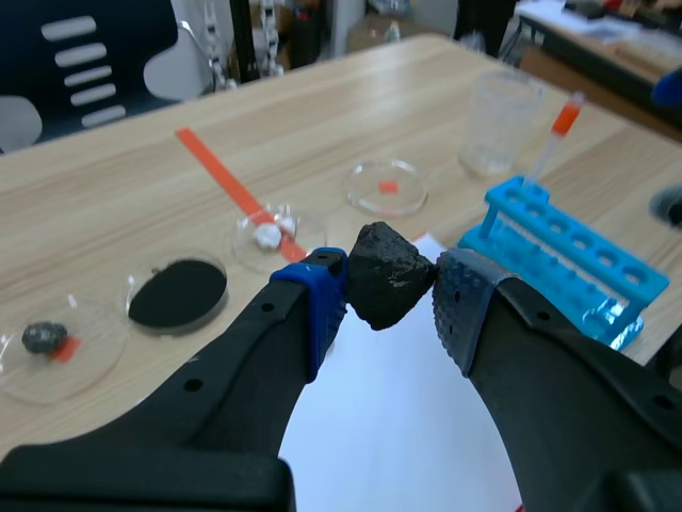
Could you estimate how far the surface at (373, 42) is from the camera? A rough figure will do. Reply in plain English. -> Along the camera's viewing axis, the surface at (373, 42) is 88 inches out.
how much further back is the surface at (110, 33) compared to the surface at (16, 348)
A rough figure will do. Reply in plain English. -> Seen from the camera, the surface at (110, 33) lies further off than the surface at (16, 348) by about 26 inches.
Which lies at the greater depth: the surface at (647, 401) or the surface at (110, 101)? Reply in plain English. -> As for the surface at (647, 401) and the surface at (110, 101), the farther away is the surface at (110, 101).
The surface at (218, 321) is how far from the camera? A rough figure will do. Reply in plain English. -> The depth at the surface at (218, 321) is 14 inches.
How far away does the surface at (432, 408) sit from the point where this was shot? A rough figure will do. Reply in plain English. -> Relative to the camera, the surface at (432, 408) sits at a depth of 12 inches.
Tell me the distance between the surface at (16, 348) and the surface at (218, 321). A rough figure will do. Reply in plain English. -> A string stretched from the surface at (16, 348) to the surface at (218, 321) would measure 6 inches.
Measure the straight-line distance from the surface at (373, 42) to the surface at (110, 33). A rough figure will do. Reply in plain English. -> The vector from the surface at (373, 42) to the surface at (110, 33) has a length of 63 inches.
